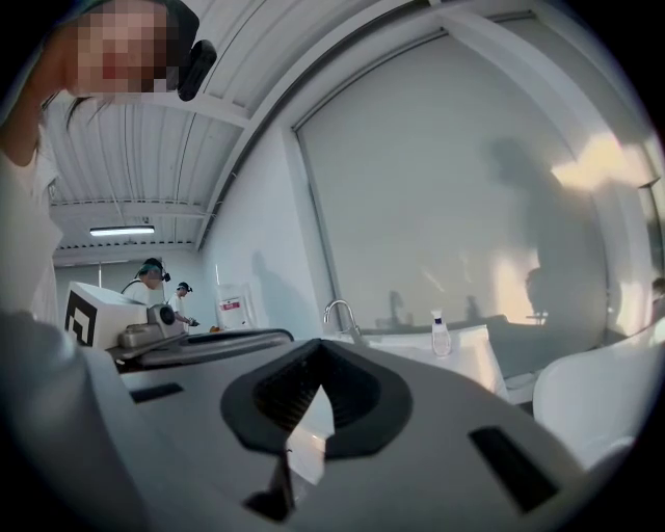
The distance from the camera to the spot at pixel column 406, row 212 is sixty-seven centimetres.
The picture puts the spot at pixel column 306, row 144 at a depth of one hundred five centimetres.
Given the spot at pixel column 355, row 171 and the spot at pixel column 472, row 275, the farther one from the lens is the spot at pixel column 355, row 171.
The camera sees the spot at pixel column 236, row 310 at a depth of one hundred thirty-four centimetres.
